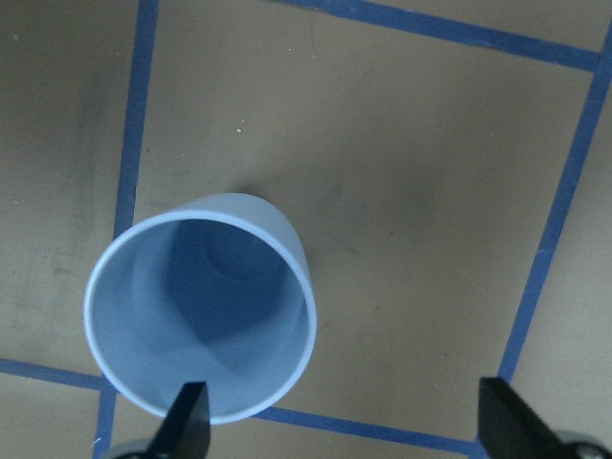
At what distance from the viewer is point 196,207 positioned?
0.526ft

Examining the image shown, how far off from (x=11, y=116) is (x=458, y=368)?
0.291 m

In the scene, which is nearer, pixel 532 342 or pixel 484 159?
pixel 484 159

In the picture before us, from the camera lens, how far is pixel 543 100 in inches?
9.14

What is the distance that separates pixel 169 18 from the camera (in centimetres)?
22.4

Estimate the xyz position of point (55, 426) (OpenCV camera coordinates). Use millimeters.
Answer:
(-161, 125, 282)

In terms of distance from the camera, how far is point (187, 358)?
7.45 inches

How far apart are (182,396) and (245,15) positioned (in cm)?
18.2

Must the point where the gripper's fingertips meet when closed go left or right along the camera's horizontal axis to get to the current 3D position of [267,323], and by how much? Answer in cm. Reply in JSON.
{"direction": "left", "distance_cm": 3.2}

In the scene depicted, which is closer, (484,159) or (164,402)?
(164,402)

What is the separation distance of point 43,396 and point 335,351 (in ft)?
0.607

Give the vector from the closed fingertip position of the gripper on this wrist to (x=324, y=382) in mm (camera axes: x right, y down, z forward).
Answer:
(-1, 35, 112)

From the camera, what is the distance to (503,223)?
0.248 metres

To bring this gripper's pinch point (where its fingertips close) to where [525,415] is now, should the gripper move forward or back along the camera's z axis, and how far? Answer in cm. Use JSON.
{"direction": "back", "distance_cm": 4.1}

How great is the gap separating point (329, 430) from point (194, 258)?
140 millimetres

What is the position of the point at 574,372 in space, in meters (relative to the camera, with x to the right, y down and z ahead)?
(0.163, 0.086, 0.269)

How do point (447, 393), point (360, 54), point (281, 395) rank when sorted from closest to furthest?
1. point (281, 395)
2. point (360, 54)
3. point (447, 393)

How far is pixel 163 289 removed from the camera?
20.8 centimetres

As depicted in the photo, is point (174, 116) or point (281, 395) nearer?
point (281, 395)

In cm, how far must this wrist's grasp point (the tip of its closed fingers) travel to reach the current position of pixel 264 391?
2.8

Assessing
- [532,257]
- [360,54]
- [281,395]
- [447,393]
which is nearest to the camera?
[281,395]

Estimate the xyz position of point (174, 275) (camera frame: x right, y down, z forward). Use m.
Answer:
(-0.066, 0.023, 0.222)

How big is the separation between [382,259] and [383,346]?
0.055 metres

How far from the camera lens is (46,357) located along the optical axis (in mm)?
270

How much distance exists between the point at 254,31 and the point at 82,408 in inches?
9.79

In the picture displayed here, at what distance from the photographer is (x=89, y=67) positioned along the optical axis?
230 millimetres

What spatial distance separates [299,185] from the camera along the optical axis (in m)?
0.244
